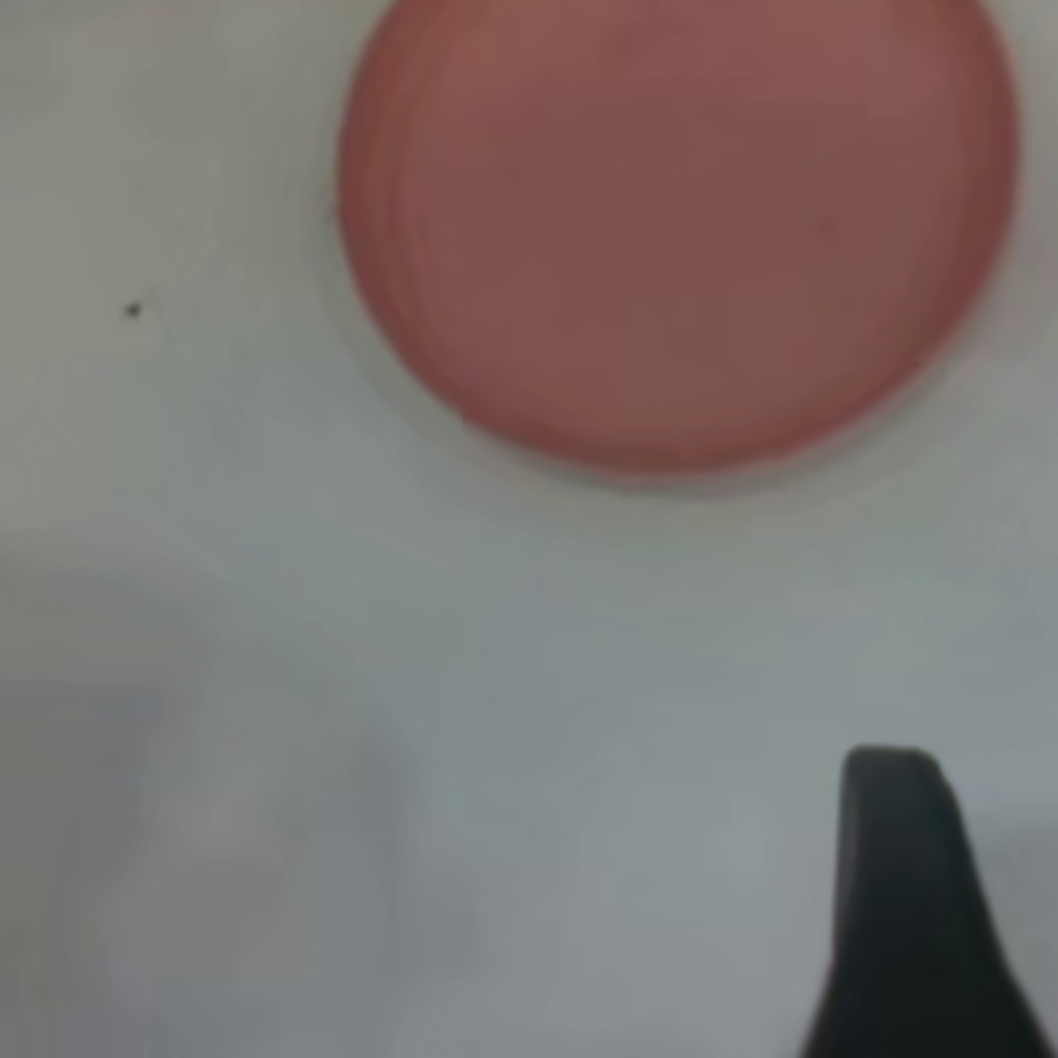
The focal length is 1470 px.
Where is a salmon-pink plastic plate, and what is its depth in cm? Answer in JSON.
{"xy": [679, 156], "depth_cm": 46.3}
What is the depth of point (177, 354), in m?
0.473
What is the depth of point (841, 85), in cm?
46.2
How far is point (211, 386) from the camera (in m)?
0.468
